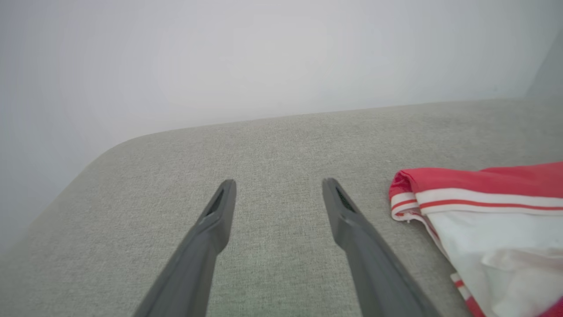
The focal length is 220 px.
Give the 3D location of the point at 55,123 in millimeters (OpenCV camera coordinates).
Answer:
(-569, -69, 527)

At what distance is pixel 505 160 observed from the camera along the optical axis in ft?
0.730

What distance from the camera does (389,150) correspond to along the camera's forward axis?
25.9 cm

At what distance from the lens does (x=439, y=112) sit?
334 millimetres

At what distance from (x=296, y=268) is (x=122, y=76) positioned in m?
0.550

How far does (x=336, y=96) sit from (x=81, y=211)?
1.719 ft

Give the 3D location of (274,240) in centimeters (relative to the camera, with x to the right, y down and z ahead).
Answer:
(-0.5, 7.4, 18.1)

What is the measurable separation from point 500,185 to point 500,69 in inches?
23.29

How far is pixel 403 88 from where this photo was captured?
545 millimetres

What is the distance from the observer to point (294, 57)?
0.487 metres

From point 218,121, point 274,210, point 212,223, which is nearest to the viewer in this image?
point 212,223

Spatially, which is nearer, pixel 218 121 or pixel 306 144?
pixel 306 144

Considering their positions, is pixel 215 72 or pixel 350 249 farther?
pixel 215 72

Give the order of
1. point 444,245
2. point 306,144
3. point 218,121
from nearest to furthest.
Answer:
point 444,245
point 306,144
point 218,121

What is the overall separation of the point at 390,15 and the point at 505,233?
469mm

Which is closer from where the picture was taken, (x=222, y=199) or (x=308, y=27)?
(x=222, y=199)

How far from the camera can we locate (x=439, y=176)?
0.564ft

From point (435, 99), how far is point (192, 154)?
0.610m

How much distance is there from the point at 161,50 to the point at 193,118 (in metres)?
0.164

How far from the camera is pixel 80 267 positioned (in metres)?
0.186

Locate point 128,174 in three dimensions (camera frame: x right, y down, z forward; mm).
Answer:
(-210, 33, 299)

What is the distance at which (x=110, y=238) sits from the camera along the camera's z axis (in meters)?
0.208

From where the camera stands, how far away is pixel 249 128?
0.361m
